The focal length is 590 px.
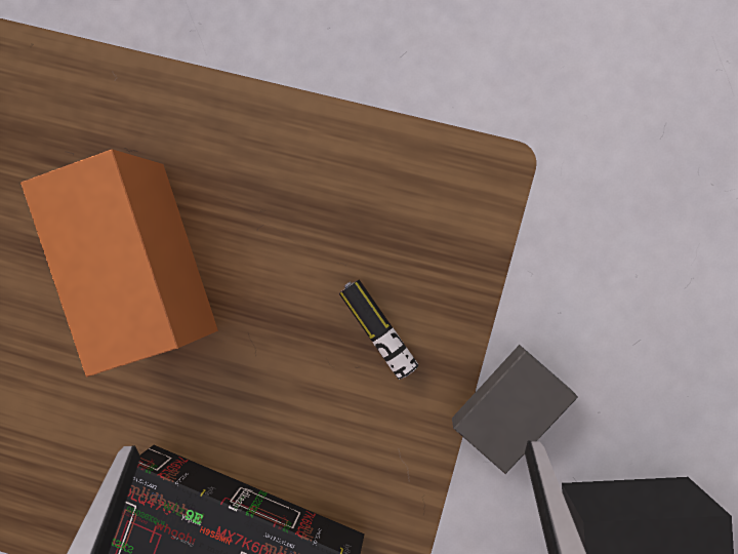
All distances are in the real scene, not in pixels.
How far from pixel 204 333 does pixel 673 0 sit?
231 millimetres

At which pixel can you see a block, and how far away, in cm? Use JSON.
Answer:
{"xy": [513, 408], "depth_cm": 23.3}

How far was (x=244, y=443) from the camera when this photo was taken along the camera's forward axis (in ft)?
0.855

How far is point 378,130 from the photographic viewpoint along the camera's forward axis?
9.71 inches

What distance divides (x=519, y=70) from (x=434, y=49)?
36 millimetres

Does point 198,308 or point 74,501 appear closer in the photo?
point 198,308

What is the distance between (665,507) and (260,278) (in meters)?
0.183

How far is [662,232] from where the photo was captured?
0.782 ft

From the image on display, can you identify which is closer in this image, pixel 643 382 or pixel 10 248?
pixel 643 382

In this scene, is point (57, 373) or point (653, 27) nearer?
point (653, 27)

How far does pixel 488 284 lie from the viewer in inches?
9.69

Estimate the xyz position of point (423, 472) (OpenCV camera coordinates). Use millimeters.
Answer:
(24, 84, 254)

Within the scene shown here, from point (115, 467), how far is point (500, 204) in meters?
0.175

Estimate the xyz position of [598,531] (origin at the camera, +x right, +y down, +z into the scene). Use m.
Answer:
(0.083, 0.092, 0.213)

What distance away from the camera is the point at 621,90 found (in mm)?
237

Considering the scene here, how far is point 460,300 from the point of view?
0.248 meters

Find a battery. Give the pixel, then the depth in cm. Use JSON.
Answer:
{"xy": [378, 329], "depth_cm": 24.1}

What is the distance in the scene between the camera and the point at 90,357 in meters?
0.219

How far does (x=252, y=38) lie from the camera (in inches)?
9.83
